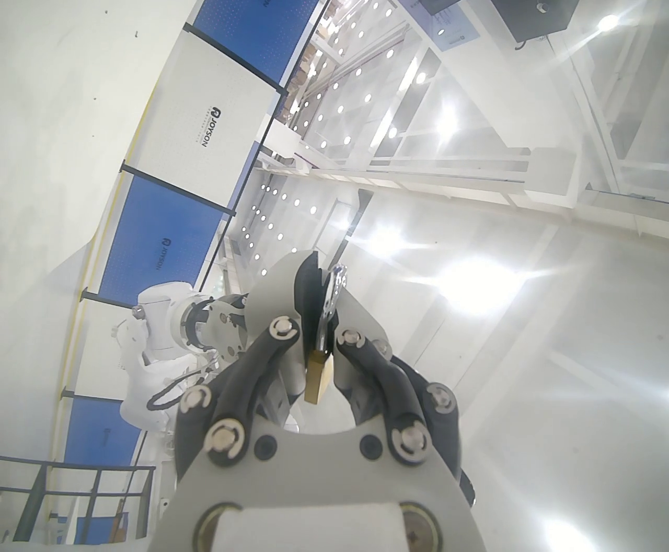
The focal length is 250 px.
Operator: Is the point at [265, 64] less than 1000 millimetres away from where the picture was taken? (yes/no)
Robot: No.
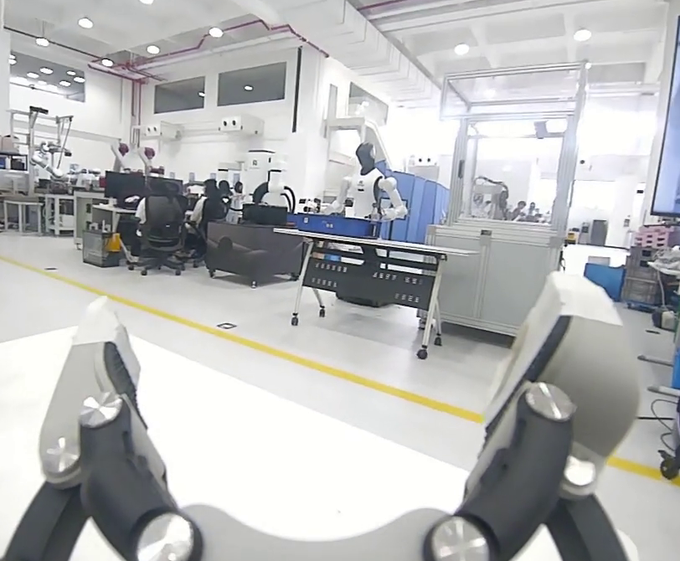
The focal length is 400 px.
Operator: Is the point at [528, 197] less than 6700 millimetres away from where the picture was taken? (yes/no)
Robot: Yes.
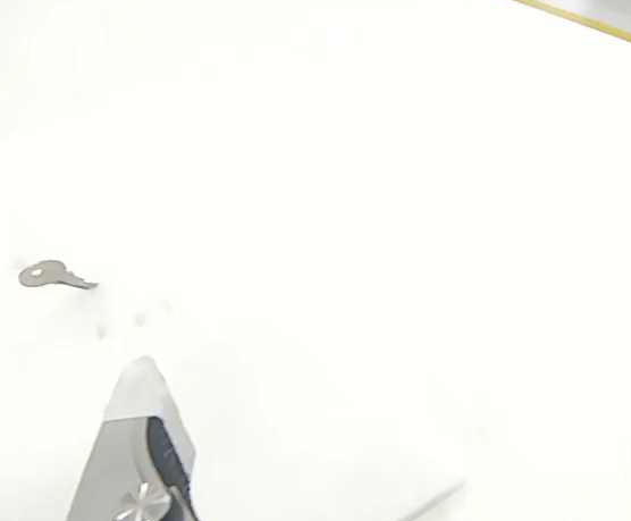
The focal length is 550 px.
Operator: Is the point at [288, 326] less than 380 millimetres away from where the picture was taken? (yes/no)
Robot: Yes.
